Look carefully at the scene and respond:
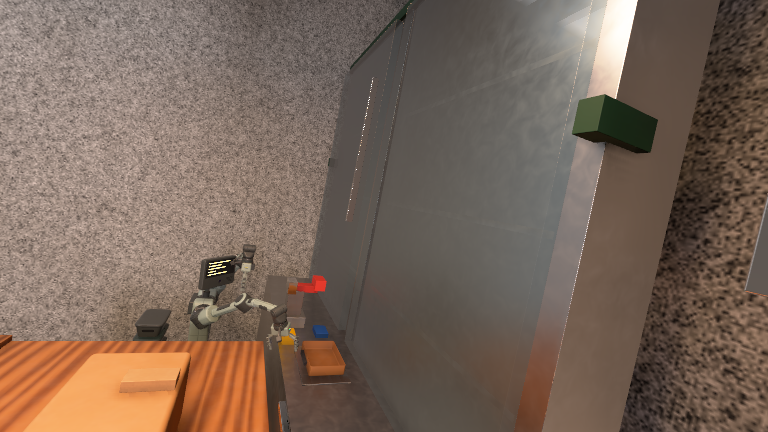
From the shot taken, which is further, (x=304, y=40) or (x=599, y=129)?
(x=304, y=40)

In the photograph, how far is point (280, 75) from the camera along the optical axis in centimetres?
297.6

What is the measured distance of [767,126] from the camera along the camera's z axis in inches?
37.68

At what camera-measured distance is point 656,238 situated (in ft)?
2.814

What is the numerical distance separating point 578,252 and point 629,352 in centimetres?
37.4

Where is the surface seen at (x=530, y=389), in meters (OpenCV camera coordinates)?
(0.376, 0.445, 0.816)

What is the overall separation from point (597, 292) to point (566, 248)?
135 mm

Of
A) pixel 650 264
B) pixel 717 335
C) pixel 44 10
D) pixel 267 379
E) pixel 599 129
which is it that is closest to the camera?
pixel 599 129

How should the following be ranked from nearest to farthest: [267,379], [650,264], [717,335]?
[650,264]
[717,335]
[267,379]

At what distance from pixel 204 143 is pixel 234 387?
7.476 ft

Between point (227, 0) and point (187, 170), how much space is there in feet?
4.955

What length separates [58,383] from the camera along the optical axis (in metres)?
1.082

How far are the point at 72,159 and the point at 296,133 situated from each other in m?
1.732

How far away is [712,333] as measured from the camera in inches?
39.19

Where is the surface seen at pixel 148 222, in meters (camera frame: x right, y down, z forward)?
(-2.013, 0.056, 2.718)

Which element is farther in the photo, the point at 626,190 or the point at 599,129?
the point at 626,190

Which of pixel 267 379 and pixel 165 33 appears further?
pixel 165 33

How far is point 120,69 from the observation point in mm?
2529

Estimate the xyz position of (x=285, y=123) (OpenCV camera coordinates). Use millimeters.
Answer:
(-942, -885, 3041)

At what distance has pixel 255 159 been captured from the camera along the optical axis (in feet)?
9.770

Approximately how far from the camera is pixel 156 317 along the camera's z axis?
76.28 inches

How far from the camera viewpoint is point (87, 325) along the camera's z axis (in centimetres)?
264.0

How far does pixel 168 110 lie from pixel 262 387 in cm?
250.0
